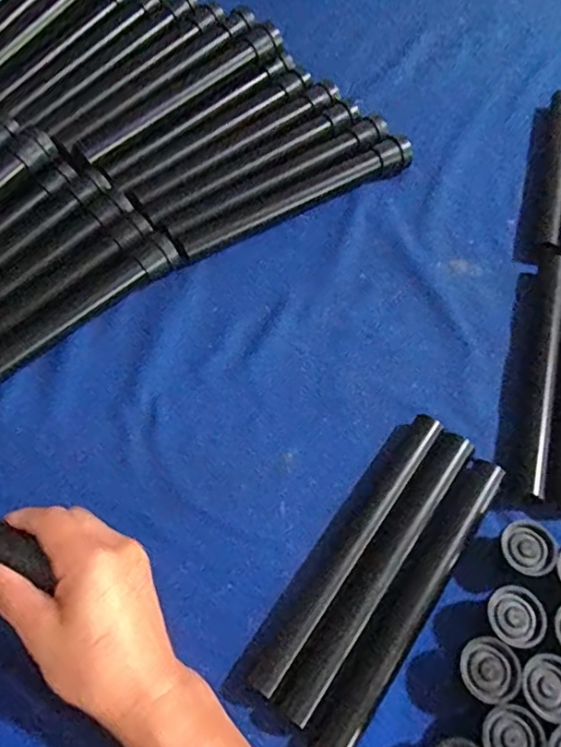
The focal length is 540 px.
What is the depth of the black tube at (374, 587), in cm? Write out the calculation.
Opposite edges: (457, 437), (286, 718)
True size ≈ 22.6 cm
Size in the image = √((457 - 286)² + (718 - 437)²) = 329 px
Depth = focal length · true size / size in the image = 540 · 22.6 / 329 = 37.1 cm
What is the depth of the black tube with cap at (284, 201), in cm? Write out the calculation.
Opposite edges: (180, 245), (411, 144)
True size ≈ 24.1 cm
Size in the image = √((411 - 180)² + (245 - 144)²) = 252 px
Depth = focal length · true size / size in the image = 540 · 24.1 / 252 = 51.6 cm
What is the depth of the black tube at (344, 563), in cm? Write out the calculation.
Opposite edges: (429, 419), (254, 691)
True size ≈ 23.1 cm
Size in the image = √((429 - 254)² + (691 - 419)²) = 323 px
Depth = focal length · true size / size in the image = 540 · 23.1 / 323 = 38.6 cm
